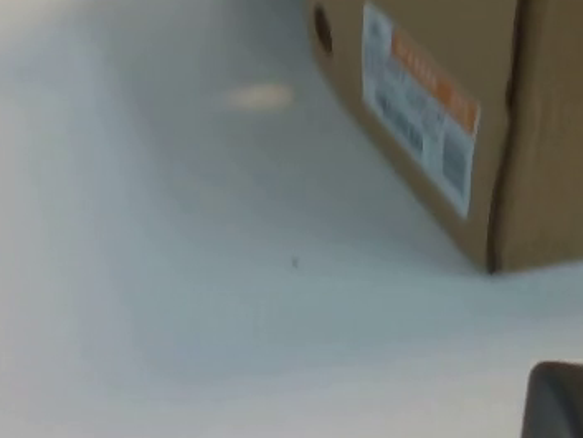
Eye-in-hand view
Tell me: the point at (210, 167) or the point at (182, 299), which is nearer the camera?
point at (182, 299)
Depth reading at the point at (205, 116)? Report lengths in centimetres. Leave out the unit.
48.3
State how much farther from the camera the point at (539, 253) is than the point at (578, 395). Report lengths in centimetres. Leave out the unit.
26.7
